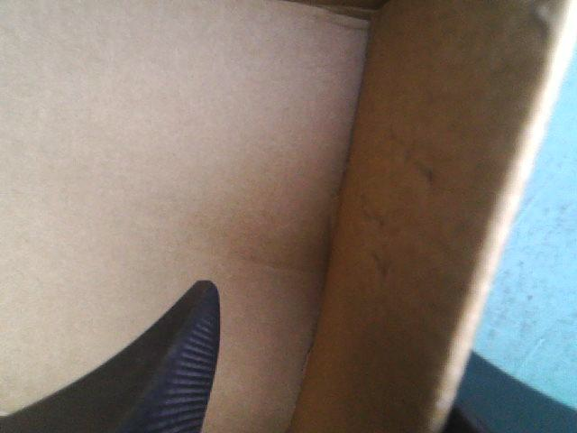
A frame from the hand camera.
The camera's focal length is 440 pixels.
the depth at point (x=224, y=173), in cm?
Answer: Looks like 16.9 centimeters.
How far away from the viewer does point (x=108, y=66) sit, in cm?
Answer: The depth is 16.5 centimeters.
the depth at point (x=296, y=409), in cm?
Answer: The depth is 17.9 centimeters.
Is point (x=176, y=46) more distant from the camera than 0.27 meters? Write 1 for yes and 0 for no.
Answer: 0
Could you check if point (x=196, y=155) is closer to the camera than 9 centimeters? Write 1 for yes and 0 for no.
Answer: 0
